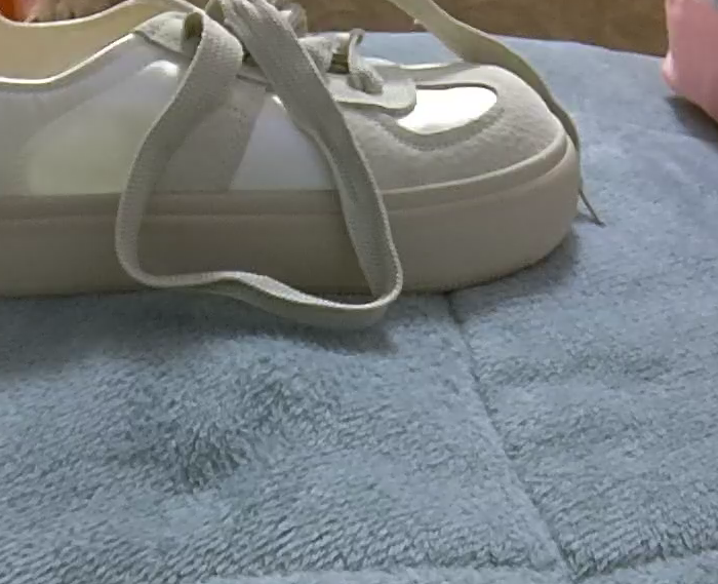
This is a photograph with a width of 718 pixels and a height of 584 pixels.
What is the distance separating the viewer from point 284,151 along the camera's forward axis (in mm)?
225

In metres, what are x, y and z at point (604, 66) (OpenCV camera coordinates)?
(0.172, -0.166, 0.511)

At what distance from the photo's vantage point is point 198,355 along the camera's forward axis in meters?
0.208

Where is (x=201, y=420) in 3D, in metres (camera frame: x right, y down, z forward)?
(-0.040, 0.032, 0.188)

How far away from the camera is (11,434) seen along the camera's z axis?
0.182 meters

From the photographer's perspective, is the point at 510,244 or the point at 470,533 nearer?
the point at 470,533

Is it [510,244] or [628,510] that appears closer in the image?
[628,510]

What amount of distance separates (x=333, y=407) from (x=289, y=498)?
0.107 ft

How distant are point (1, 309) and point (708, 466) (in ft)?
0.712

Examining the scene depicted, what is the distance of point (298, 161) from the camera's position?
0.741 ft

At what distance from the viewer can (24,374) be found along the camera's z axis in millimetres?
202

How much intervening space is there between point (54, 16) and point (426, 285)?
71.9 cm

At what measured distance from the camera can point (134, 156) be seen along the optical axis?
8.30 inches

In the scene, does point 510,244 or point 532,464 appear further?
point 510,244

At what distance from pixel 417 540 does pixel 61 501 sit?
8.4 cm

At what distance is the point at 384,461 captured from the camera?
18.1cm

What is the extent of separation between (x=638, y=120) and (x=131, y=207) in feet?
1.037

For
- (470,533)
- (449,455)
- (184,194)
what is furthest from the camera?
(184,194)

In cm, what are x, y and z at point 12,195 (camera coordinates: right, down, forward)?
(-10.5, -3.3, 21.7)

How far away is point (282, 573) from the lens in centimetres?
15.3

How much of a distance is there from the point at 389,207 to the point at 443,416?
0.070 metres

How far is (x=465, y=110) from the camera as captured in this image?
251 millimetres

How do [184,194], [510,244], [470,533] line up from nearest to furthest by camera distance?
[470,533] < [184,194] < [510,244]
